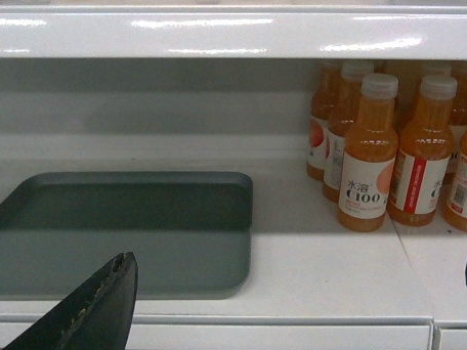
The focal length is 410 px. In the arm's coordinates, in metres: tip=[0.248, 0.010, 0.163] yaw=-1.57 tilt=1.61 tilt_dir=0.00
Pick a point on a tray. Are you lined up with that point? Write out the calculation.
Tray: pixel (208, 258)
Spot straight below the gripper: below the picture
Gap right in the picture: about -0.074 m
Gap up in the picture: about 0.295 m
Picture right, in the arm's axes = (cos(yaw), sin(yaw)) = (cos(-1.57), sin(-1.57)) = (0.001, -1.000)
Picture up, in the arm's axes = (-sin(yaw), cos(yaw)) = (1.000, 0.001)
Move = gap right * picture right + gap up * picture up = -0.074 * (0.001, -1.000) + 0.295 * (1.000, 0.001) = (0.295, 0.074) m
New position = tip + move = (0.248, 0.010) + (0.295, 0.074) = (0.543, 0.084) m
Distance to move = sqrt(0.295^2 + 0.074^2) = 0.304 m
Lined up (within 0.02 m)? 0.304 >= 0.02, so no
